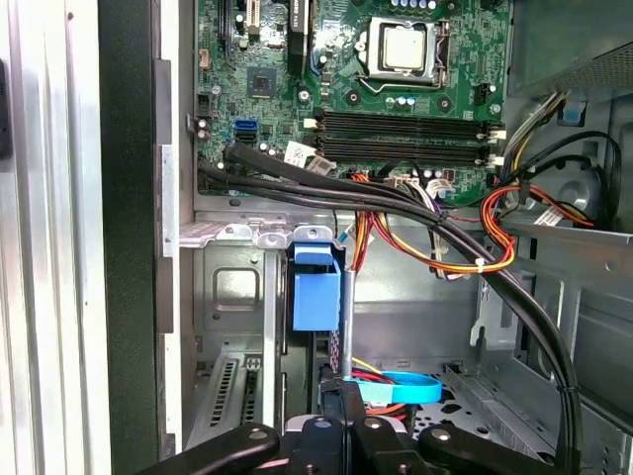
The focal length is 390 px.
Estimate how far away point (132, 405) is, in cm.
15.6
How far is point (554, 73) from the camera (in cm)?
27.6
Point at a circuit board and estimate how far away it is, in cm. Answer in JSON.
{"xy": [247, 83], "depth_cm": 29.7}
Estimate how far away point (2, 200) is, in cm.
30.3
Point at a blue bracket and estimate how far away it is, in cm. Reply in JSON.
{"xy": [317, 289], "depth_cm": 17.6}
